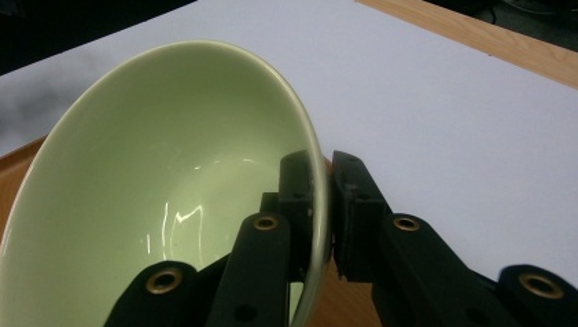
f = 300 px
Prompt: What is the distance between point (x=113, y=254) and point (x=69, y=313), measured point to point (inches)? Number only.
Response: 1.0

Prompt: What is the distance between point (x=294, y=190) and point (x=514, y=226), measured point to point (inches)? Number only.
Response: 7.8

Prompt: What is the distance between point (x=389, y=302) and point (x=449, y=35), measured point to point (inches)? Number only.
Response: 16.1

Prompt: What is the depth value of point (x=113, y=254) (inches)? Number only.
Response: 4.8

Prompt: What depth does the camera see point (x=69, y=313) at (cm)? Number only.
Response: 10.0

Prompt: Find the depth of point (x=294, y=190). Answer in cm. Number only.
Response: 7.8

